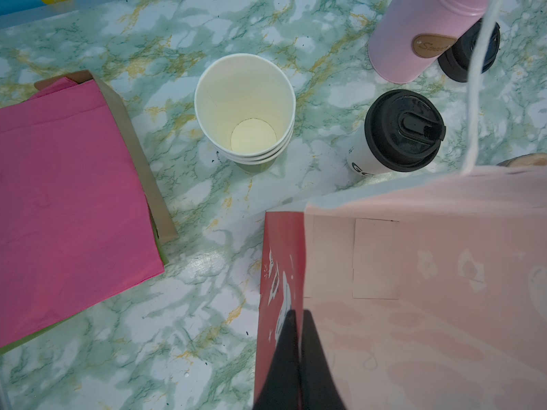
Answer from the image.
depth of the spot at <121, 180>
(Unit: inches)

Approximately 11.2 in.

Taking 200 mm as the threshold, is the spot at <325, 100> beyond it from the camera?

Yes.

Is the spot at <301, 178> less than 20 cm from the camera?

No.

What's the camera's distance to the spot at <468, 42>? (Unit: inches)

I'd say 13.0 in.

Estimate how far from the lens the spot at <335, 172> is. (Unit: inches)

Depth: 13.7 in.

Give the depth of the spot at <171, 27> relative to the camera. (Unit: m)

0.347 m.

